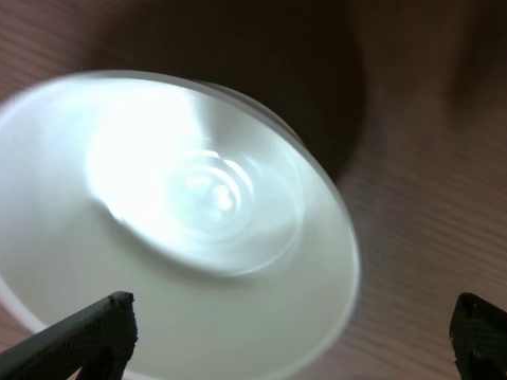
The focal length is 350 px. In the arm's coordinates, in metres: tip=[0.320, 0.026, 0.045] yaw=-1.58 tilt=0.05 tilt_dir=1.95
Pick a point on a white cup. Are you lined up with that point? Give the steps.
White cup: at (143, 187)
Spot straight below the gripper: (290, 230)
Offset right in the picture ≈ -0.057 m
Offset up in the picture ≈ 0.012 m
Picture right, in the arm's axes = (cos(yaw), sin(yaw)) = (cos(-1.58), sin(-1.58)) = (-0.009, -1.000)
Picture up, in the arm's axes = (-sin(yaw), cos(yaw)) = (1.000, -0.009)
Move = offset right · picture right + offset up · picture up = -0.057 · (-0.009, -1.000) + 0.012 · (1.000, -0.009) = (0.013, 0.057) m
Target = tip + move = (0.320, 0.026) + (0.013, 0.057) = (0.333, 0.083) m
Length of the move = √(0.013² + 0.057²) = 0.058 m
Lined up (within 0.02 m)? 0.058 ≥ 0.02, so no
